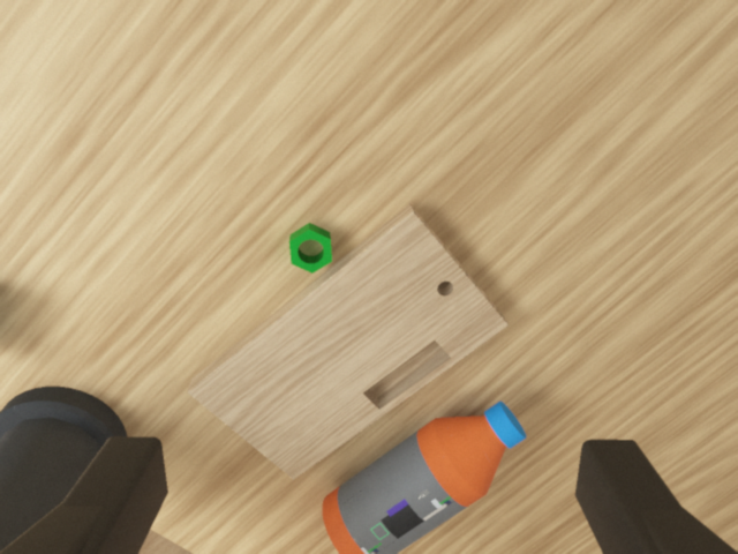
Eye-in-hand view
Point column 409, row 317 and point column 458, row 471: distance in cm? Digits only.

11

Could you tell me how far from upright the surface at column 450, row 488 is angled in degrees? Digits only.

76

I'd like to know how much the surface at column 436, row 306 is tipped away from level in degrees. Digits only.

0

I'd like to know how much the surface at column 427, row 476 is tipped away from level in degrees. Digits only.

43

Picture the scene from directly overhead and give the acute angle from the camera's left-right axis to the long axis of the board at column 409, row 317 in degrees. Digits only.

40

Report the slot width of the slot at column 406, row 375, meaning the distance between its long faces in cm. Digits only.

2

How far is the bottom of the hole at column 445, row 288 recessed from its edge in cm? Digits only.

1

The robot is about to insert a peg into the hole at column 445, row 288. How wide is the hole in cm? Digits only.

1

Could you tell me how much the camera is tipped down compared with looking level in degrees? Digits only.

65

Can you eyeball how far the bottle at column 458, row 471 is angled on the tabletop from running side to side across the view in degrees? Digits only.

40

